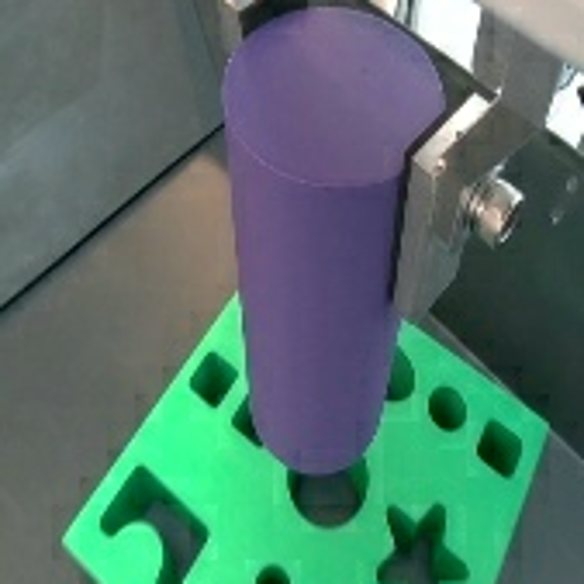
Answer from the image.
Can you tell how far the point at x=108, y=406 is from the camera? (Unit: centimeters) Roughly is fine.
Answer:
43 centimeters
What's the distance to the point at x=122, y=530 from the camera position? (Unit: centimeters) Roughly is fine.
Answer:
33 centimeters
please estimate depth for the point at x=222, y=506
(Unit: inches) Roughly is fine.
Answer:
13 inches
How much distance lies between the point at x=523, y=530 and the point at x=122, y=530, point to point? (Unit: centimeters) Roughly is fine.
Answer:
28 centimeters
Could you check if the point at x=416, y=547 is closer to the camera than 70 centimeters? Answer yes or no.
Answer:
yes
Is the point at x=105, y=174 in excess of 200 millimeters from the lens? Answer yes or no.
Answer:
yes
